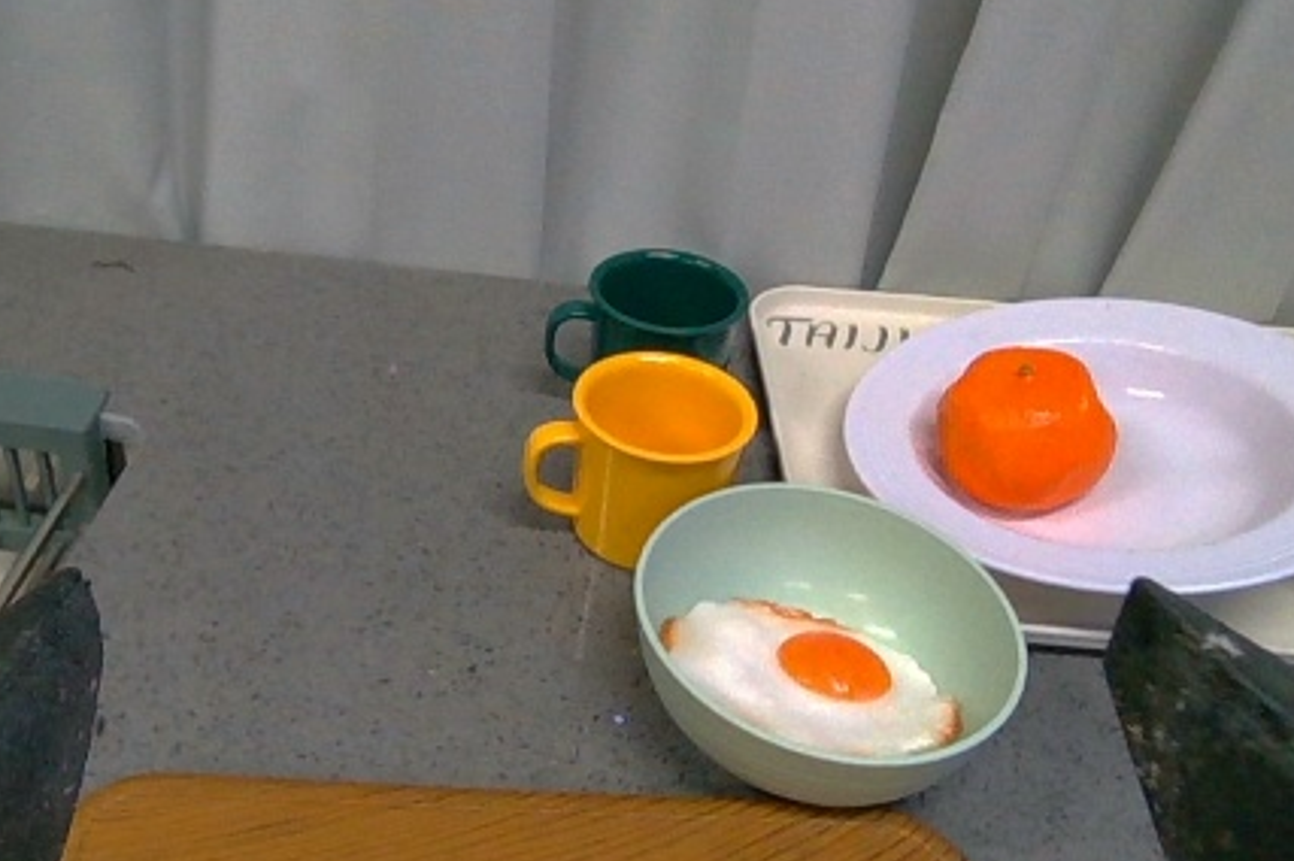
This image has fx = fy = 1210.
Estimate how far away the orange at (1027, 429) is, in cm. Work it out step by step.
True size: about 7.7 cm
Edges: (1027, 347), (1027, 513)
Apparent size = 513 - 347 = 166 px
Depth = focal length * true size / apparent size = 1210 * 7.7 / 166 = 56.1 cm
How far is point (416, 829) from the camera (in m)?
0.386
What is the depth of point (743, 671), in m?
0.428
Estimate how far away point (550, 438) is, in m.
0.498
